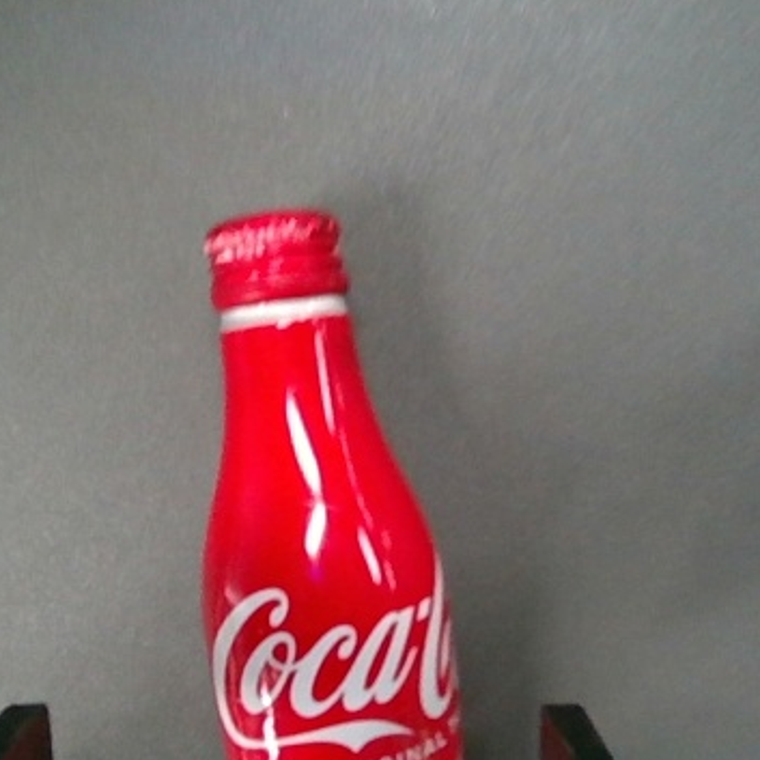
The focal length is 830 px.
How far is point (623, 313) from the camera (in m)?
0.194
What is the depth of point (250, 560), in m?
0.154
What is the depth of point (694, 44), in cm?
18.7
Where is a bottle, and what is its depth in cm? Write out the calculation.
Position in the image: (334, 651)
Opposite edges: (202, 602), (444, 572)
Apparent span = √((444 − 202)² + (602 − 572)²) = 244 px
Real span ≈ 4.7 cm
Distance = focal length × real span / apparent span = 830 × 4.7 / 244 = 16.0 cm
